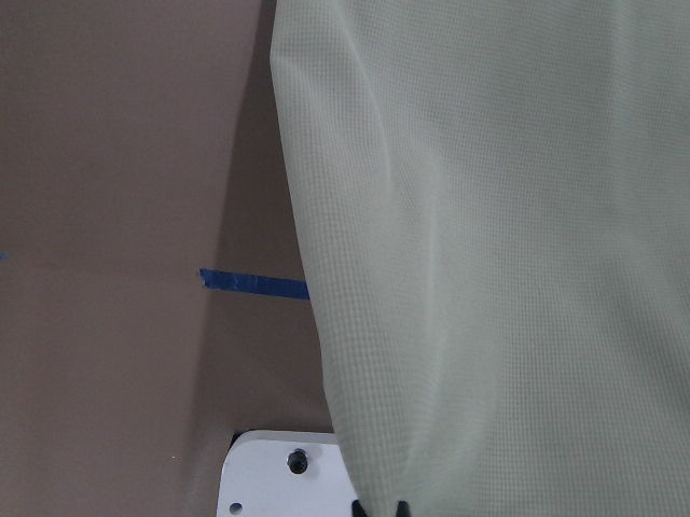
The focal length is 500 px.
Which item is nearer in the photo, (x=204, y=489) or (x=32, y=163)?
(x=32, y=163)

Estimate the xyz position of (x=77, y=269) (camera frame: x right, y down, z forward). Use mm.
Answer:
(-140, 4, 261)

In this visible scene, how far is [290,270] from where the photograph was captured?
278mm

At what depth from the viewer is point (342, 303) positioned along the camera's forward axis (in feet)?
0.56

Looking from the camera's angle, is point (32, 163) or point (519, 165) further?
point (519, 165)

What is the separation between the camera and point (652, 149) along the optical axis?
0.29 metres

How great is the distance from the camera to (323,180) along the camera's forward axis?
194 millimetres

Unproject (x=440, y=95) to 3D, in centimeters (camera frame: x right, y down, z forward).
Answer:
(5.2, -9.1, 27.4)

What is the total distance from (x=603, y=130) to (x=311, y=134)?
0.602 ft

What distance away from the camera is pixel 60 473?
0.27m

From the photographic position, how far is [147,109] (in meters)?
0.26

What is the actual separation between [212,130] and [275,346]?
0.12 m

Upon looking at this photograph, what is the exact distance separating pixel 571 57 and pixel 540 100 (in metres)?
0.03

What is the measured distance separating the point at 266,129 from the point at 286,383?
14.0cm

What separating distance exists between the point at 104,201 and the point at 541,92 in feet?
0.81

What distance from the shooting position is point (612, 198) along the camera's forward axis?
297mm

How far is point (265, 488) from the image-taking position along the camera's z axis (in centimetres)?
27.0

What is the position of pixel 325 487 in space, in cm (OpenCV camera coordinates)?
(-1.1, 12.4, 27.4)

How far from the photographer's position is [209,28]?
261 millimetres

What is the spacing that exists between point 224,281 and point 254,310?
0.02 meters
